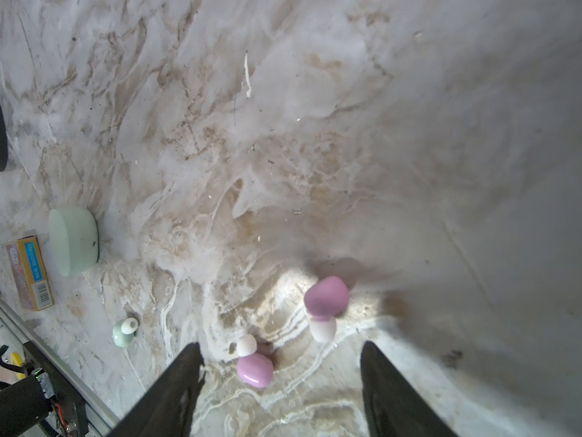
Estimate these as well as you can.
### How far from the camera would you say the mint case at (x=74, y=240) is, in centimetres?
20.2

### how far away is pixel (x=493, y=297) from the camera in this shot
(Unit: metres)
0.088

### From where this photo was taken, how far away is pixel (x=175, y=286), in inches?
6.9

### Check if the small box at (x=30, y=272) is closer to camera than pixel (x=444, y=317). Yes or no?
No.

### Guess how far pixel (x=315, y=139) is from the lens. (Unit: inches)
4.3

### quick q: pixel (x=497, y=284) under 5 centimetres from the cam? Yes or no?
No.

